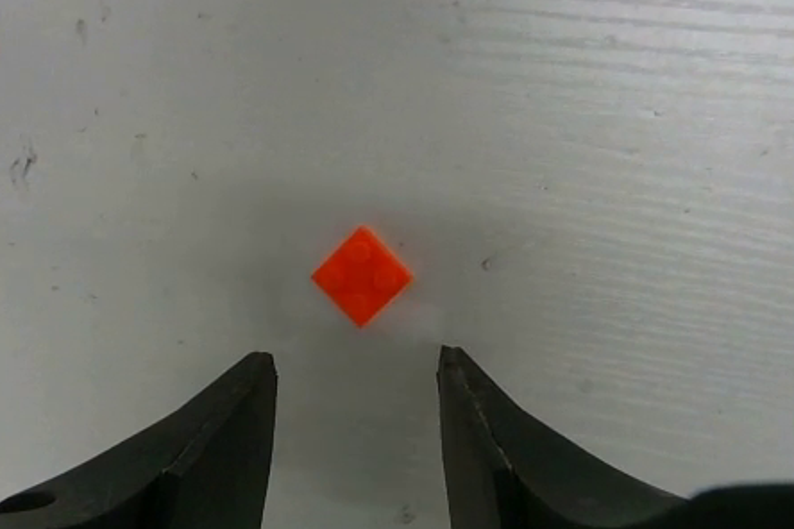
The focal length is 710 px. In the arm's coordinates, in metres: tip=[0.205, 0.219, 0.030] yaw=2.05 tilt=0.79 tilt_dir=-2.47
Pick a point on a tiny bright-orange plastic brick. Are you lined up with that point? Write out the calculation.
Tiny bright-orange plastic brick: at (363, 276)
Going straight down, the gripper lands at: (364, 355)
Offset right in the picture ≈ 0.001 m
Offset up in the picture ≈ 0.019 m
Picture right, in the arm's axes = (cos(yaw), sin(yaw)) = (cos(2.05), sin(2.05)) = (-0.461, 0.887)
Picture up, in the arm's axes = (-sin(yaw), cos(yaw)) = (-0.887, -0.461)
Move = offset right × picture right + offset up × picture up = 0.001 × (-0.461, 0.887) + 0.019 × (-0.887, -0.461) = (-0.017, -0.008) m
New position = tip + move = (0.205, 0.219) + (-0.017, -0.008) = (0.188, 0.211) m
Length of the move = √((-0.017)² + (-0.008)²) = 0.019 m
Lined up (within 0.02 m)? 0.019 < 0.02, so yes
